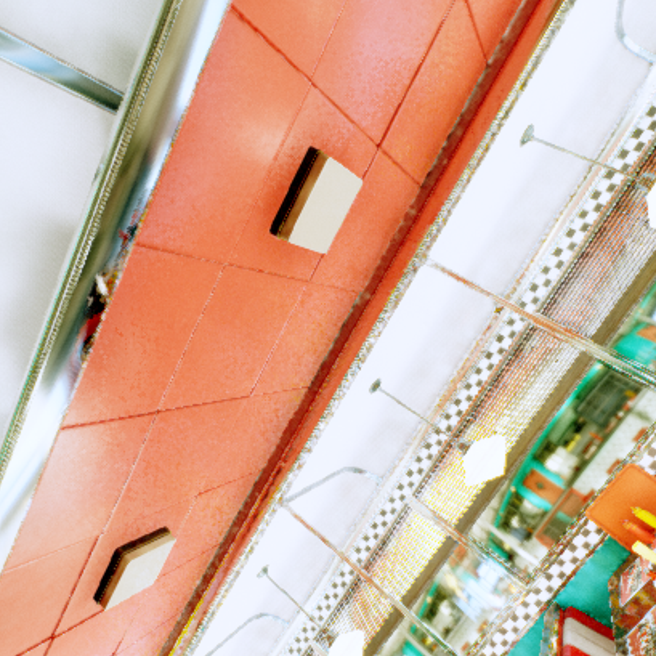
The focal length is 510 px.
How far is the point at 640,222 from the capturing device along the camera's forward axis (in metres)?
4.19

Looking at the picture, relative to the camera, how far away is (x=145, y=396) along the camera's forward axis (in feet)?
6.21

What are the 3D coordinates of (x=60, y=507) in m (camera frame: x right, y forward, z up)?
(-1.01, 1.82, -0.68)

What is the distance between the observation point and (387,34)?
1.98m

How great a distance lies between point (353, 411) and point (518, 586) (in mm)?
2236

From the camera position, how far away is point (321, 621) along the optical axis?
524cm

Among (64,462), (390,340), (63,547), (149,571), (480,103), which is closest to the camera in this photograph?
(64,462)

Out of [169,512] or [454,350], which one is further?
[454,350]

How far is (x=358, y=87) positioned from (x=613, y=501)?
378cm

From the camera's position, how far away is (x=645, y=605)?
3281mm

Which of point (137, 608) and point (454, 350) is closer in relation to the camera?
point (137, 608)

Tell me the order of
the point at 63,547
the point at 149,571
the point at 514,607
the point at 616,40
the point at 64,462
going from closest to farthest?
the point at 64,462, the point at 63,547, the point at 149,571, the point at 616,40, the point at 514,607

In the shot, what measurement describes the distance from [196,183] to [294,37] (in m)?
0.52

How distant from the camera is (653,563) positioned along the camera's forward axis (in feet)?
11.9

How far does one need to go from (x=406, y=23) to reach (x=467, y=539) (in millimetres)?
4157

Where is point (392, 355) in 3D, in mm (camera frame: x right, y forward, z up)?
(473, 3961, -225)

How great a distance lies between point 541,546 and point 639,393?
1.50m

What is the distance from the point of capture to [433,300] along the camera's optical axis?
4067 mm

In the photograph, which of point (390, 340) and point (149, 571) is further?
point (390, 340)

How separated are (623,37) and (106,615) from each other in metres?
5.12

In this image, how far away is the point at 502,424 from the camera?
4608 mm

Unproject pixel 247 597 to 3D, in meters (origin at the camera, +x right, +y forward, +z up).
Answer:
(-0.75, 4.53, -2.50)

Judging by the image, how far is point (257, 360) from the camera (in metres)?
2.48
